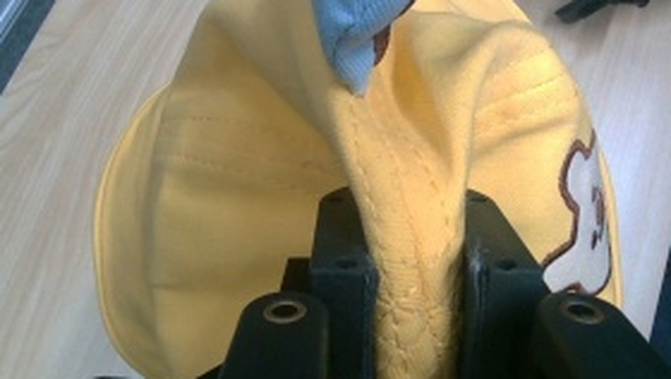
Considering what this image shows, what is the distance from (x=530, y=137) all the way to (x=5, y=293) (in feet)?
1.496

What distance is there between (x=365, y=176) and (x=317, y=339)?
31 millimetres

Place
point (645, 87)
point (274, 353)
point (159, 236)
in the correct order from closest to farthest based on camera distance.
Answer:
point (274, 353) → point (159, 236) → point (645, 87)

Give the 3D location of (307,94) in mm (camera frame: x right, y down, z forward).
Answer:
(-5, -18, 100)

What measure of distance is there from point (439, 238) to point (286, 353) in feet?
0.111

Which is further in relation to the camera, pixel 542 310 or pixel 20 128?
pixel 20 128

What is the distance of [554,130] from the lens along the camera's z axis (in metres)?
0.132

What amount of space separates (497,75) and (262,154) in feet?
0.207

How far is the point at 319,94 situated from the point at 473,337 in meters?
0.049

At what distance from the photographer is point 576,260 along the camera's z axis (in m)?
0.136

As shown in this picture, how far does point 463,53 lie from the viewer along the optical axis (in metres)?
0.111

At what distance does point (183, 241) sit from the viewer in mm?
153

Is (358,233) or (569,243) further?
(569,243)

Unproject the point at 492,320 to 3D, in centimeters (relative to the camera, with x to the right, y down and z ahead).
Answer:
(2.4, 2.0, 7.9)

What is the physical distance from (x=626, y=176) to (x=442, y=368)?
1.415 ft

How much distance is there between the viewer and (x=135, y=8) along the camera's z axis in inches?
20.14

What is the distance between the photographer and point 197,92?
152mm

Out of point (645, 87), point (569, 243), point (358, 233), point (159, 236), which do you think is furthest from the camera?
point (645, 87)

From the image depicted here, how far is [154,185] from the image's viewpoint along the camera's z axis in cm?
15.6

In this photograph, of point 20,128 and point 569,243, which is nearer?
point 569,243

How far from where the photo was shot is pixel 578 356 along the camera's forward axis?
63 millimetres

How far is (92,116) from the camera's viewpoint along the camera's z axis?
480mm

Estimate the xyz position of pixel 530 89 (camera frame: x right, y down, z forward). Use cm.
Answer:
(5.0, -2.5, 13.2)
